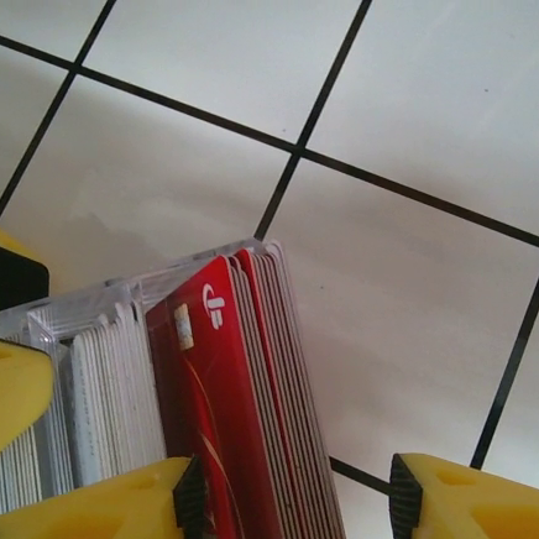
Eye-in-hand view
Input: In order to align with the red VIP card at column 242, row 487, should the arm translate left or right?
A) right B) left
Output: B)
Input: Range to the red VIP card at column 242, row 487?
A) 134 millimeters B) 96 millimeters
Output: B)
